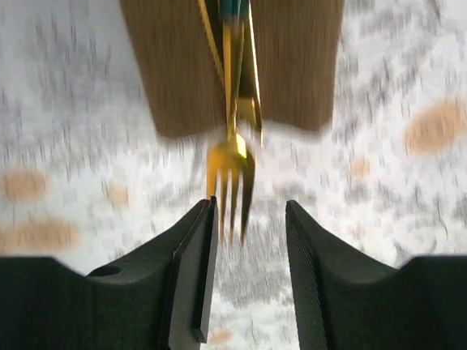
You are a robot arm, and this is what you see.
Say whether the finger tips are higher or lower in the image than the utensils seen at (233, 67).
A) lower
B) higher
A)

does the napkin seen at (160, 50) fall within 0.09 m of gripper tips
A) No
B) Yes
B)

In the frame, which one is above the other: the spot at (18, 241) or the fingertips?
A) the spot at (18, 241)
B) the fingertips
B)

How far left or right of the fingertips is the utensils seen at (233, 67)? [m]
left 0.006 m

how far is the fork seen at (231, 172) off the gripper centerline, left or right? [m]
left 0.009 m

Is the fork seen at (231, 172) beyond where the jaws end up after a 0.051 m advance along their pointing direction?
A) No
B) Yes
A)

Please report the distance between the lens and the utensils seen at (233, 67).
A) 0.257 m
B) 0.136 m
B)

